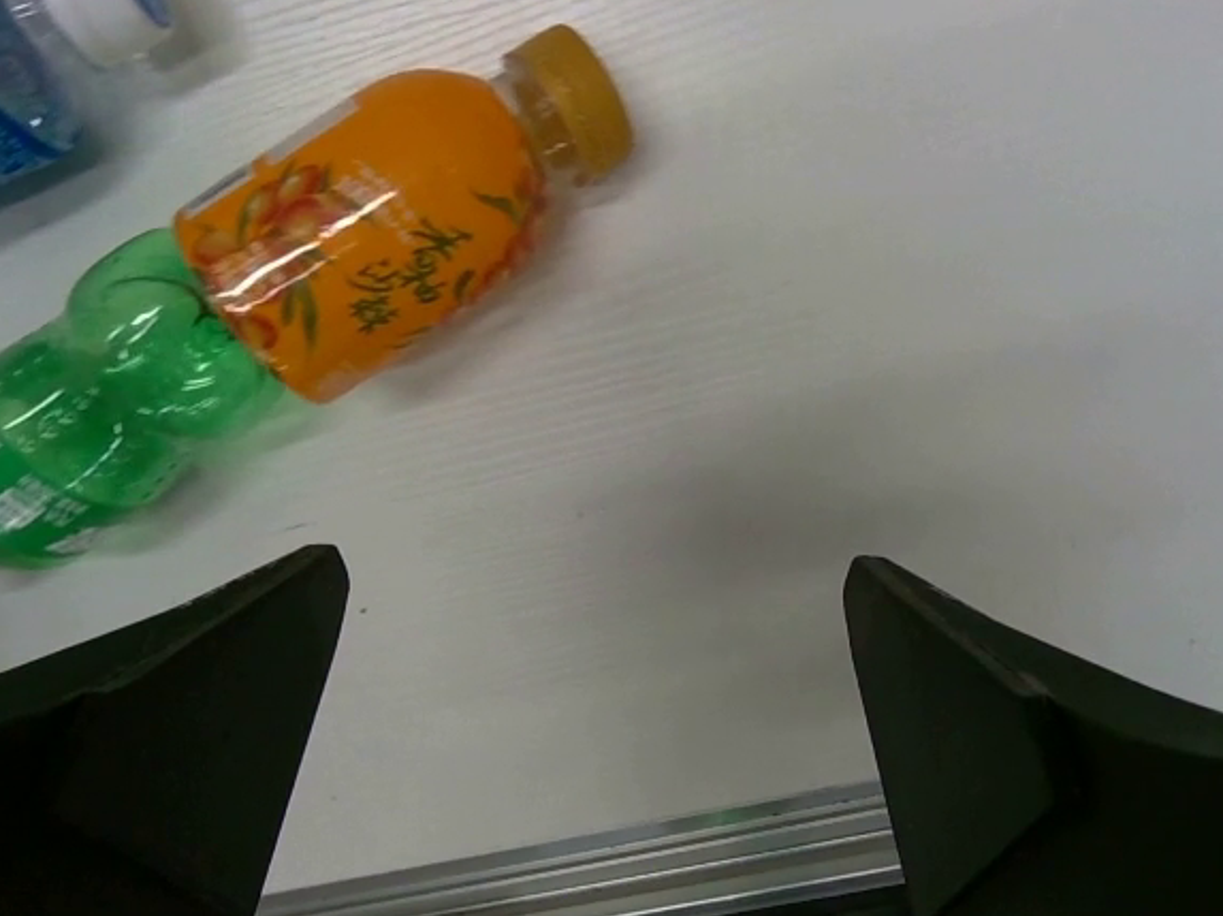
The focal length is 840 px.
If the green bottle near (84,419) were stacked directly on top of the orange bottle near (374,223), which way would the green bottle near (84,419) have to shift sideways in the image: left or right? -> right
Suppose the frame were flipped horizontally; would the green bottle near (84,419) then be leftward of the orange bottle near (374,223)? -> no
If the photo were read like a map with north at the top, which of the orange bottle near (374,223) or the green bottle near (84,419) would be further north? -> the orange bottle
